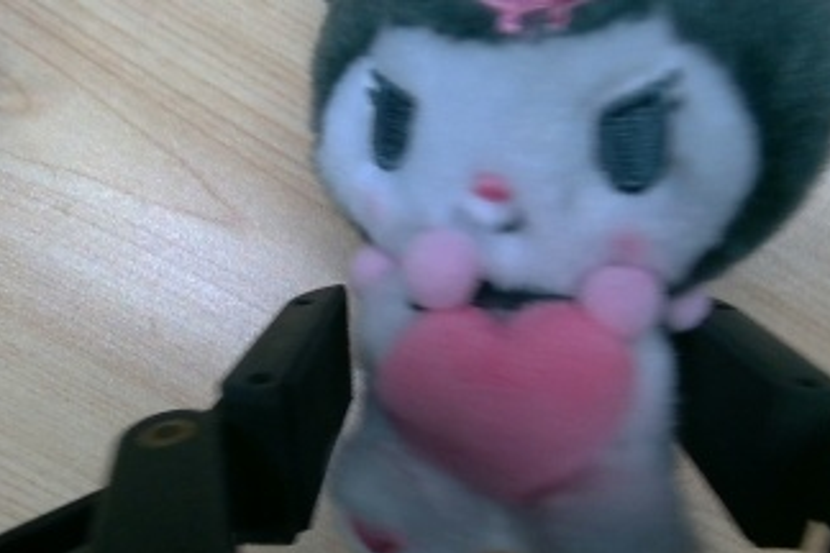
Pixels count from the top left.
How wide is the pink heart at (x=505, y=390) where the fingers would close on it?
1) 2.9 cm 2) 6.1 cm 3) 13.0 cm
1
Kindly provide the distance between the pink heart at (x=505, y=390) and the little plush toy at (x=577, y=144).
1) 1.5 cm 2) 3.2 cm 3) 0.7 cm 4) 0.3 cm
2
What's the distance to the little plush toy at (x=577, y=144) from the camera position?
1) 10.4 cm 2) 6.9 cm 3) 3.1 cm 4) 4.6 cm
2
